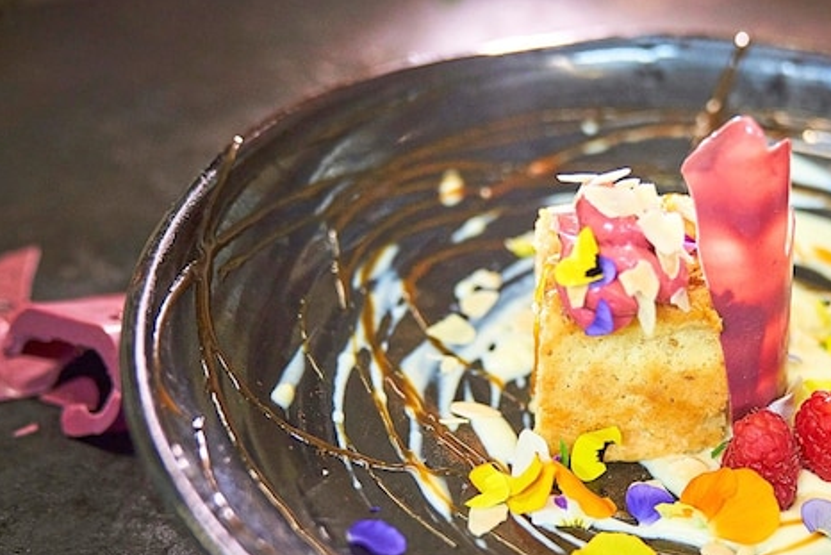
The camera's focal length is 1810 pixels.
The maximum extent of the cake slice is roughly 0.072 metres.
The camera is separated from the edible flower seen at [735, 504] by 0.434 metres.
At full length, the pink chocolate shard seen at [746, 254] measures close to 0.073 metres.
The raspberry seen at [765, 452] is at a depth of 0.438 metres.
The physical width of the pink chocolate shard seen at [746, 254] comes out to 0.023 metres.
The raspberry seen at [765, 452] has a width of 0.016 metres.
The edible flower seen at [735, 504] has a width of 0.018 metres.
